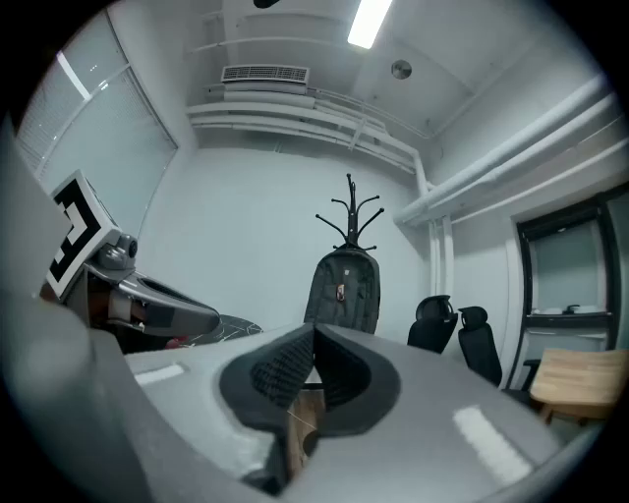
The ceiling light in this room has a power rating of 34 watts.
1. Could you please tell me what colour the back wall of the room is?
White
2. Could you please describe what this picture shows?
A wide-angle view past a gripper's dark jaws shows a white-walled room with a dark backpack on a black coat stand, black chairs, a wooden-topped piece of furniture and pipes near the ceiling.
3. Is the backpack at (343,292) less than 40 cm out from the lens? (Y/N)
N
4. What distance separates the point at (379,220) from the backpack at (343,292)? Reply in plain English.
Around 138.2 cm.
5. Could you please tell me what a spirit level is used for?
A spirit level is used to check whether a surface is perfectly horizontal or vertical.
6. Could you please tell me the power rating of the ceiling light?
34 watts
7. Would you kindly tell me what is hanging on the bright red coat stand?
The coat stand is black, not red; a backpack hangs there.
